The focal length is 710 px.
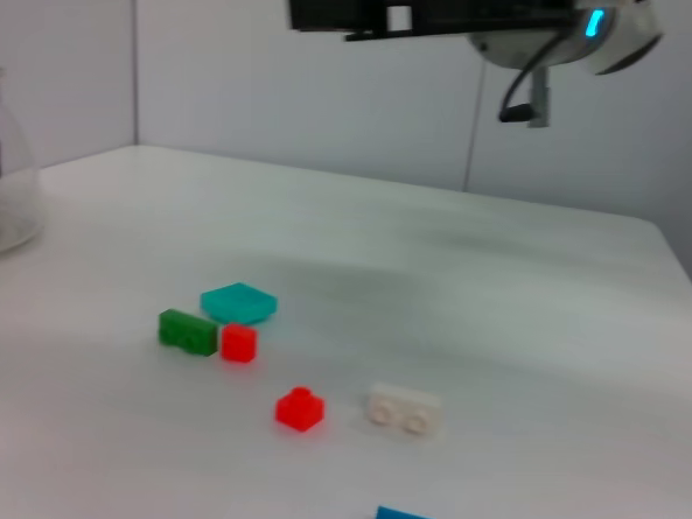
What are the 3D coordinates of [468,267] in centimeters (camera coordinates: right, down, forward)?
(9.2, 0.6, 53.6)

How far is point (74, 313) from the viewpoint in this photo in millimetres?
393

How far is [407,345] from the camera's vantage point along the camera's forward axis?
395mm

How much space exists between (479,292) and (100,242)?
0.270 m

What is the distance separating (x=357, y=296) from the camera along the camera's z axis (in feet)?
1.501

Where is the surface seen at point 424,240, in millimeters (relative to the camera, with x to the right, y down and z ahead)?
(65, -16, 591)

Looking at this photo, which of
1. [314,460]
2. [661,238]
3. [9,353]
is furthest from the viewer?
[661,238]

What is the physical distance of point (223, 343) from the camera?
0.357m

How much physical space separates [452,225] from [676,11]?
1.044 feet

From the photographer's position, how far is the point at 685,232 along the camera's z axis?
765 mm

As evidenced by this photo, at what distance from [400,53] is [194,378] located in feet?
1.751

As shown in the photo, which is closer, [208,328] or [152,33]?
[208,328]

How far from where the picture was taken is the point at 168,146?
2.787 ft

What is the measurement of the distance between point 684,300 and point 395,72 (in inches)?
15.72

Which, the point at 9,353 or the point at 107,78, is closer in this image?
the point at 9,353

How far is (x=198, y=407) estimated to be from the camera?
1.031ft

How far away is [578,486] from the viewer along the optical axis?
28.8 cm

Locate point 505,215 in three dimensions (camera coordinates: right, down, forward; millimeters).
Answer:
(157, -44, 700)

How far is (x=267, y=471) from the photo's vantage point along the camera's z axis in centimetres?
27.5

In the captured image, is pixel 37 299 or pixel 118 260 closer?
pixel 37 299

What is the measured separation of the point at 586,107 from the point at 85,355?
58.9 cm

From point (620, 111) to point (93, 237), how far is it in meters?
0.537

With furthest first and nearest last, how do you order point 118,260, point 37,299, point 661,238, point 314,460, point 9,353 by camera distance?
point 661,238 > point 118,260 > point 37,299 > point 9,353 > point 314,460
